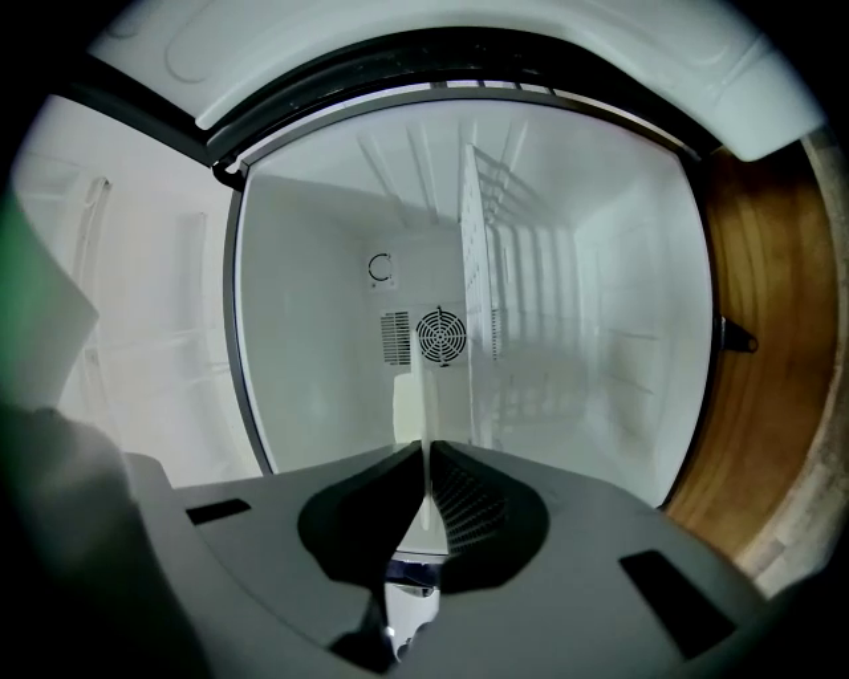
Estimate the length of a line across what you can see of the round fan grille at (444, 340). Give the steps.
Physical span ≈ 8.9 cm
Opposite edges: (422, 318), (459, 355)
Span in pixels = √((459 − 422)² + (355 − 318)²) = 52 px
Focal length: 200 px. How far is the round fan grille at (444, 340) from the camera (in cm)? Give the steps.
Distance = focal length × physical span / span in pixels = 200 × 8.9 / 52 = 34.2 cm
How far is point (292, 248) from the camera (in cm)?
20.4
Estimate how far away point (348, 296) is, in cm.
31.4
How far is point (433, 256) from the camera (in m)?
0.333
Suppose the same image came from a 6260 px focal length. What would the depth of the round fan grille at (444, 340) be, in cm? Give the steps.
Distance = focal length × physical span / span in pixels = 6260 × 8.9 / 52 = 1071.4 cm
